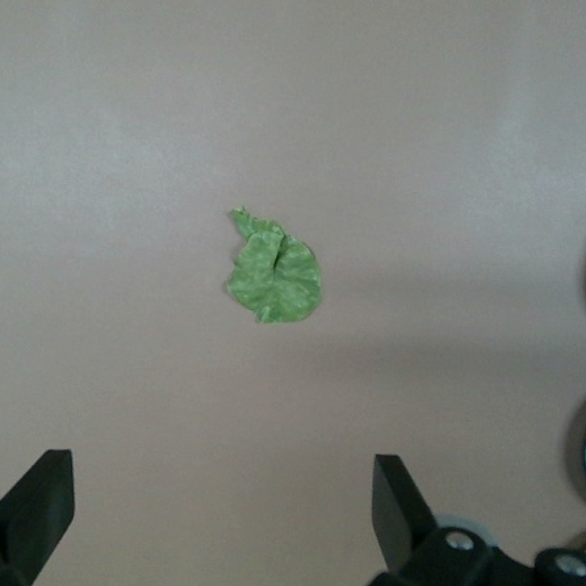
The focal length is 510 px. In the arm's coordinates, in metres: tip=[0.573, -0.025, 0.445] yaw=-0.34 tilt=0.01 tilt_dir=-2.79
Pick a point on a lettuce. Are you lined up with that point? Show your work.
Lettuce: at (275, 268)
Where the gripper would land: (252, 303)
Offset right in the picture ~ 0.028 m
Offset up in the picture ~ 0.041 m
Picture right, in the arm's axes = (cos(yaw), sin(yaw)) = (cos(-0.34), sin(-0.34)) = (0.943, -0.333)
Picture up, in the arm's axes = (-sin(yaw), cos(yaw)) = (0.333, 0.943)
Move = offset right * picture right + offset up * picture up = 0.028 * (0.943, -0.333) + 0.041 * (0.333, 0.943) = (0.040, 0.029) m
Target = tip + move = (0.573, -0.025) + (0.040, 0.029) = (0.613, 0.004) m
Length of the move = sqrt(0.040**2 + 0.029**2) = 0.049 m
Lined up (within 0.02 m)? 0.049 >= 0.02, so no
